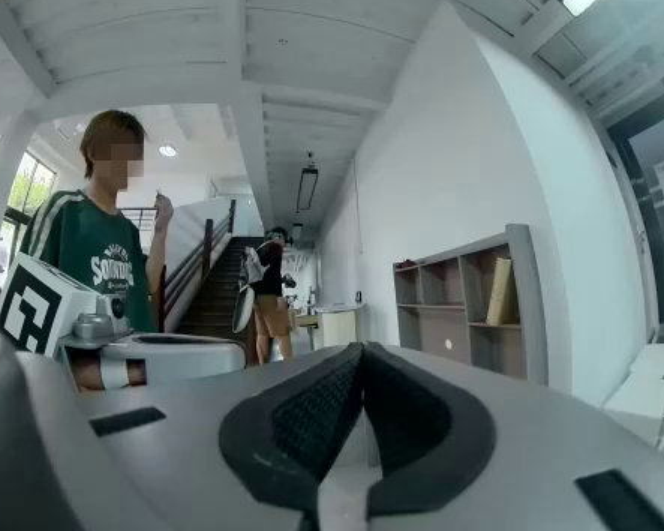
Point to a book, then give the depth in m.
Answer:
(498,291), 0.60 m
